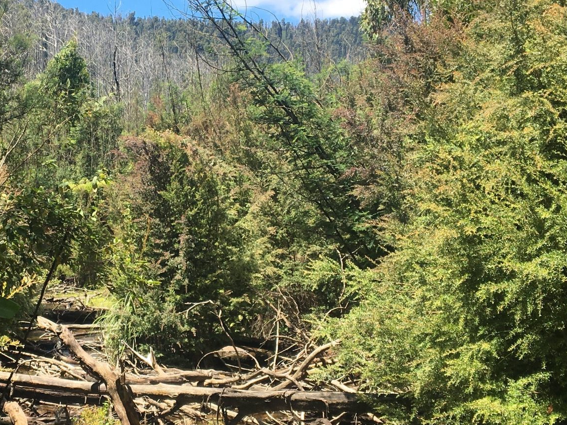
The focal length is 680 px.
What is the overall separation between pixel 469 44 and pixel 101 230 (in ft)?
19.1

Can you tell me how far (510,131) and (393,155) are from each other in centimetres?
837

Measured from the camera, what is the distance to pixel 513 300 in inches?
234

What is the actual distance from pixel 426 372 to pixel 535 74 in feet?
9.84

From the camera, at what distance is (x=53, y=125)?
87.1ft

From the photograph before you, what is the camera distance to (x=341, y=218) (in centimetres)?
1550

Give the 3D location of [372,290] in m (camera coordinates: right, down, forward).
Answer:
(1.21, 1.11, 10.13)

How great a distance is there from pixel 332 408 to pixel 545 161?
5596 mm

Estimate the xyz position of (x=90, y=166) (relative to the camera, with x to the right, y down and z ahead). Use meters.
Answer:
(-9.30, -2.23, 31.72)

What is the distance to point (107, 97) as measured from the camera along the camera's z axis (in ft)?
127

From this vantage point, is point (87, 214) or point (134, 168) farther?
point (134, 168)

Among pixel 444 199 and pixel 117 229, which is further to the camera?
pixel 117 229

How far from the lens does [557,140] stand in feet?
20.8

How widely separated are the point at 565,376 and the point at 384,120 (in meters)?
11.3

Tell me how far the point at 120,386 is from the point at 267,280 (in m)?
10.0

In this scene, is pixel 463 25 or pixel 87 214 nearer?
pixel 87 214

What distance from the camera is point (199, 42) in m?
17.4

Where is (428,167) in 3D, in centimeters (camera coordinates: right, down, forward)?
(170, -55, 872)

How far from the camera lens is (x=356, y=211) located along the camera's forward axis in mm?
15384

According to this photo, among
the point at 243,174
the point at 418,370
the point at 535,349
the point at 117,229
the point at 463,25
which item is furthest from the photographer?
the point at 243,174

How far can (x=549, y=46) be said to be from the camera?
6.58 metres

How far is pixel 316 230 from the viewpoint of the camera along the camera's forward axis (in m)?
16.4

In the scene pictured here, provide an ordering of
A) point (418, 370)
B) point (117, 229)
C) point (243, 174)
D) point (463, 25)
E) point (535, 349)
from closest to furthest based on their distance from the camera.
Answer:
point (535, 349) < point (418, 370) < point (117, 229) < point (463, 25) < point (243, 174)
